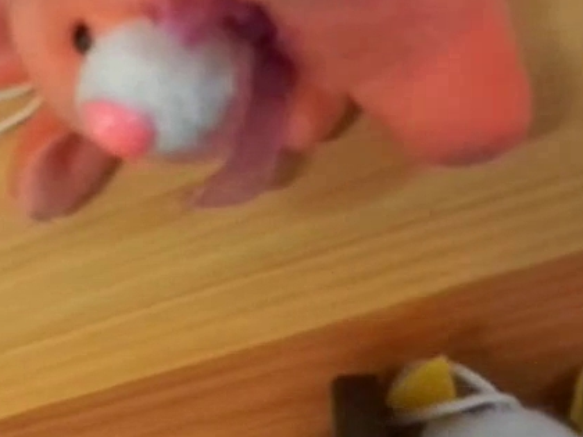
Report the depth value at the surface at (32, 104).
Looks like 15.9 cm.
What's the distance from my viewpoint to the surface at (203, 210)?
Estimated at 16.6 cm.
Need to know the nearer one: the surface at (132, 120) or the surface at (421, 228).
The surface at (132, 120).
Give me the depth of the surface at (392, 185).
It's about 15.8 cm away.
